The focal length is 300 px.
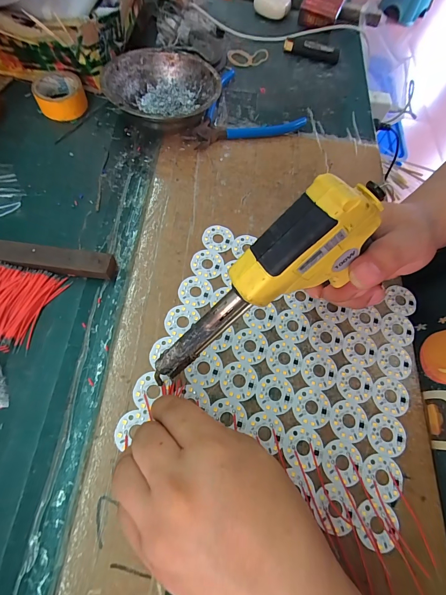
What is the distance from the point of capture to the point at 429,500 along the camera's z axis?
222 mm

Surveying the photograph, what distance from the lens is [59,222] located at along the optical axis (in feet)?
0.97

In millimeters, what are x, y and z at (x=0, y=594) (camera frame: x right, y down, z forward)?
(-138, 185, 187)

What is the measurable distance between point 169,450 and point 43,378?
5.58 inches

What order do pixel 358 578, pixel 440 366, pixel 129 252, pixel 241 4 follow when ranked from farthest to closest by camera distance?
1. pixel 241 4
2. pixel 129 252
3. pixel 440 366
4. pixel 358 578

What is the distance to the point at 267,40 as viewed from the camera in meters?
0.44

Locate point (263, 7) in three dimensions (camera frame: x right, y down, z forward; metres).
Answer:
(0.062, -0.449, 0.466)

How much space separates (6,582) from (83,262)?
8.77 inches

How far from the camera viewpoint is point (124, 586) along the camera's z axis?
0.19 meters

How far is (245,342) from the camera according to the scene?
0.849ft

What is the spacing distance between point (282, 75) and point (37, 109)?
0.32 meters

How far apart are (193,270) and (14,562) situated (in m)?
0.24

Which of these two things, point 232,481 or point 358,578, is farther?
point 358,578

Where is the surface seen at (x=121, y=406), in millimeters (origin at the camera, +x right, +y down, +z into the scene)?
(-78, 84, 231)

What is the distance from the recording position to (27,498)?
0.21 metres

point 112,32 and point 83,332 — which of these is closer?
point 83,332

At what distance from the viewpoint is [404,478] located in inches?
8.89

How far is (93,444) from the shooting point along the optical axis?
220 millimetres

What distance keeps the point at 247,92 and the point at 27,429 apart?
0.45 meters

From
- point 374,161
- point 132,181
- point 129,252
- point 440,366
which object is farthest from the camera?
point 374,161

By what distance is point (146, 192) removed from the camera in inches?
12.52

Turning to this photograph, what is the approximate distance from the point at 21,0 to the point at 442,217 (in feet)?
1.56
